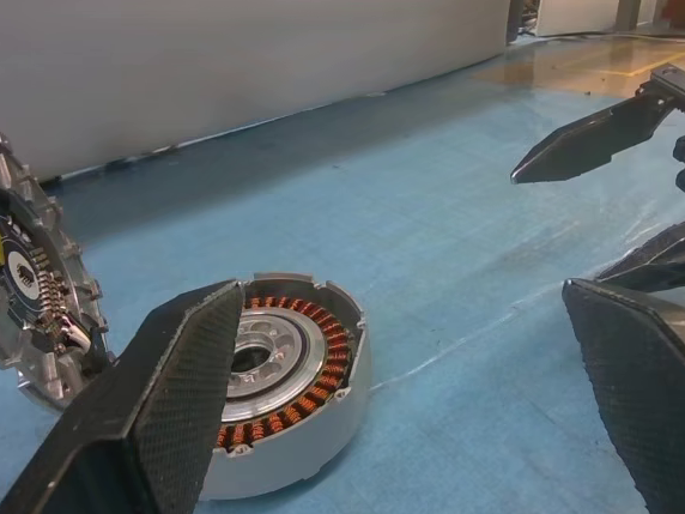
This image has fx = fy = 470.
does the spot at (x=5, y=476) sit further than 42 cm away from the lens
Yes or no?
no
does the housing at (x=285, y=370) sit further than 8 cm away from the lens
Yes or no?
yes
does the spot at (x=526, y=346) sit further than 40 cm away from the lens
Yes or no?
no
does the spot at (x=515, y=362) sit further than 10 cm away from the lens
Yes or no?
yes
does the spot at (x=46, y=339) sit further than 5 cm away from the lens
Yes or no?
yes
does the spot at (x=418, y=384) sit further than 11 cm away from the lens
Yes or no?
yes
